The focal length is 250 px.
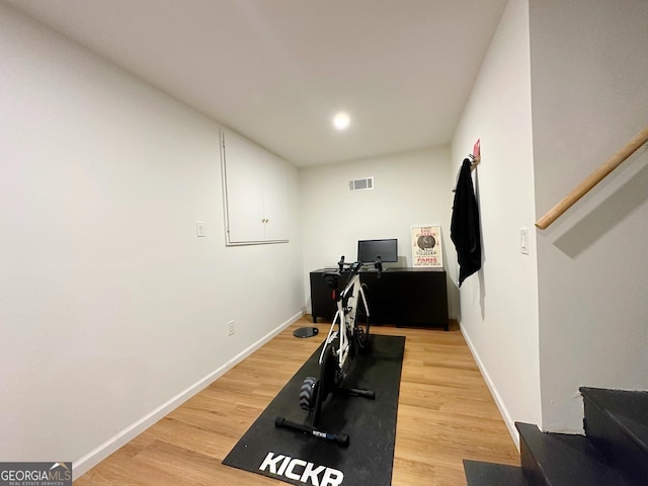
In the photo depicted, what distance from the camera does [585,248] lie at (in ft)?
3.52

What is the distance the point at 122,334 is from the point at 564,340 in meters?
2.38

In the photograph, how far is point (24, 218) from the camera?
1212mm

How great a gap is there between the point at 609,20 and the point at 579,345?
1.37m

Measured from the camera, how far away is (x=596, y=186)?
1057 mm

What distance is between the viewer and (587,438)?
108cm

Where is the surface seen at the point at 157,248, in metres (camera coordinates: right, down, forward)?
(-1.21, 0.04, 1.82)

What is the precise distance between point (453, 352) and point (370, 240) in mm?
1772

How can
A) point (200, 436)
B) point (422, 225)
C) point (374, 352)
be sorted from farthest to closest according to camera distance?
point (422, 225) > point (374, 352) > point (200, 436)

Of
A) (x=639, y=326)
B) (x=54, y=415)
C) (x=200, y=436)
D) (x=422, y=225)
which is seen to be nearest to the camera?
(x=639, y=326)

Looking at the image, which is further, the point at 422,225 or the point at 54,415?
the point at 422,225

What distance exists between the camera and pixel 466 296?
2791 mm

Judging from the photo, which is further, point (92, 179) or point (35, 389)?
point (92, 179)

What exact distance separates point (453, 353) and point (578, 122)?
2.19m

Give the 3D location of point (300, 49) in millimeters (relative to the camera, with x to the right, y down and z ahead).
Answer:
(-148, -1206, 1560)

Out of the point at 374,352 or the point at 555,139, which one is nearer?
the point at 555,139

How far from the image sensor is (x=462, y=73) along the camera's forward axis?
1855mm

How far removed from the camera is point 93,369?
1.44 m

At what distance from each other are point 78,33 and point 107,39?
0.42 ft

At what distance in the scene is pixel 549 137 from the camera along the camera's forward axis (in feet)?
3.57

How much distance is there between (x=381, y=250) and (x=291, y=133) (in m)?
1.97

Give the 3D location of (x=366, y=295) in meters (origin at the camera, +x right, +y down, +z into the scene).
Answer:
(0.51, 0.64, 3.06)

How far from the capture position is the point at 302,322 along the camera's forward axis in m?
3.75
